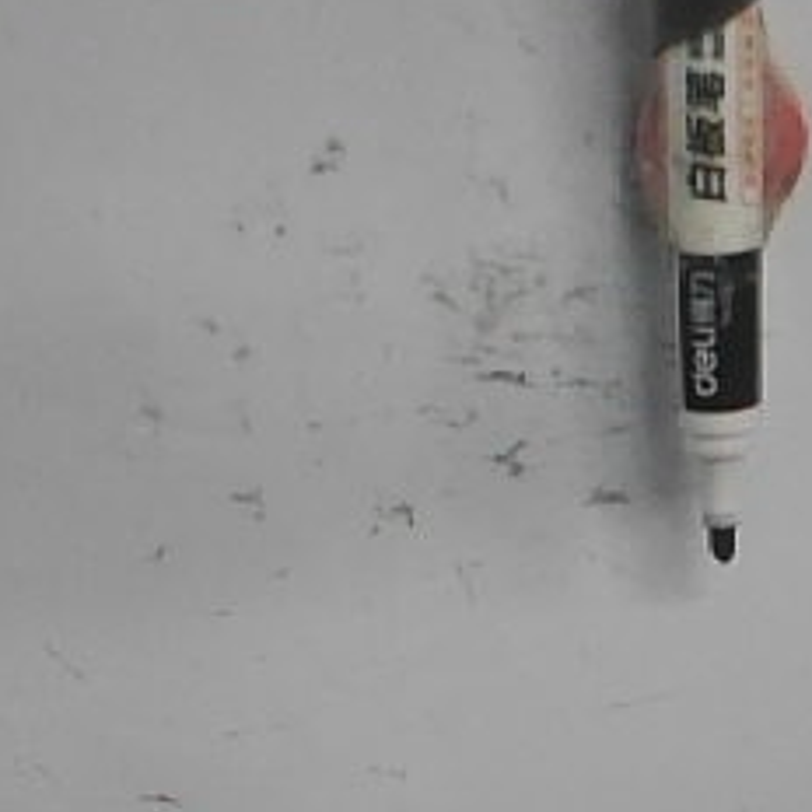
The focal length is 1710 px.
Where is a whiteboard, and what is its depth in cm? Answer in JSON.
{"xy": [43, 309], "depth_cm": 31.1}
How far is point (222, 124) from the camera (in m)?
0.299
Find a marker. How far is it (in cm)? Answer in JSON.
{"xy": [729, 250], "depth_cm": 28.2}
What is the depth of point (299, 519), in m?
0.326
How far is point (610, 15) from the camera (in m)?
0.294
